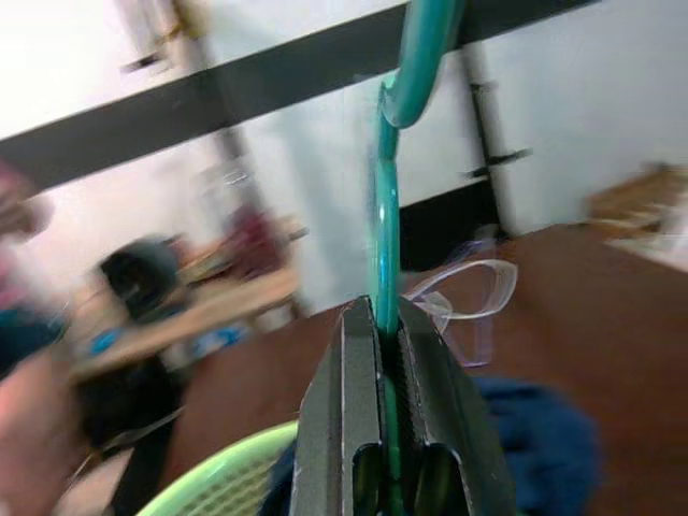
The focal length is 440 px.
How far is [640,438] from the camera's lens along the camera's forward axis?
347 mm

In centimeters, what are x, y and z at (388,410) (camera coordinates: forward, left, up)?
(8.2, -0.9, -3.1)

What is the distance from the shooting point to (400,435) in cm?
7.2

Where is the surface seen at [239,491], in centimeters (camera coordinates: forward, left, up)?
(33.2, 8.0, -18.7)

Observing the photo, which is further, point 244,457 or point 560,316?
point 560,316

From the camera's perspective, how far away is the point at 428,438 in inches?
2.64

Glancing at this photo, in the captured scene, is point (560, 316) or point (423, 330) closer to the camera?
point (423, 330)

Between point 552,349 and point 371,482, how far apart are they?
0.480 metres

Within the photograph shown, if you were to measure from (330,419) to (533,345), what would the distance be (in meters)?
0.489

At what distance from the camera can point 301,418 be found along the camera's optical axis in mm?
75

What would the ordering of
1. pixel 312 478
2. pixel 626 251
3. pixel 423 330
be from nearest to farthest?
pixel 312 478, pixel 423 330, pixel 626 251

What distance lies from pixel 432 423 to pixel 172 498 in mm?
346

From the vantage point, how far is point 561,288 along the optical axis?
22.97 inches

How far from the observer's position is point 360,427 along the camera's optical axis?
0.223ft

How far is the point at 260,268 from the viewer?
1.112 metres

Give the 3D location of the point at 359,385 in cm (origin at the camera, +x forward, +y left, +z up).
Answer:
(7.5, -0.3, -2.4)

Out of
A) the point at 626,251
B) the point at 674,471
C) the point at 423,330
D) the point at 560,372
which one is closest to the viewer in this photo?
the point at 423,330

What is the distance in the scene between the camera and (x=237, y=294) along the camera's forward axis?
1082 millimetres

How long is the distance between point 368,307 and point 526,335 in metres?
0.484

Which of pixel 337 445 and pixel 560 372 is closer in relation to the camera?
pixel 337 445

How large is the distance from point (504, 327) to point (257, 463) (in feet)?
1.158

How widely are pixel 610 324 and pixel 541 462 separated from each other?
11.53 inches

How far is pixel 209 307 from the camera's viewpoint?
1.056m
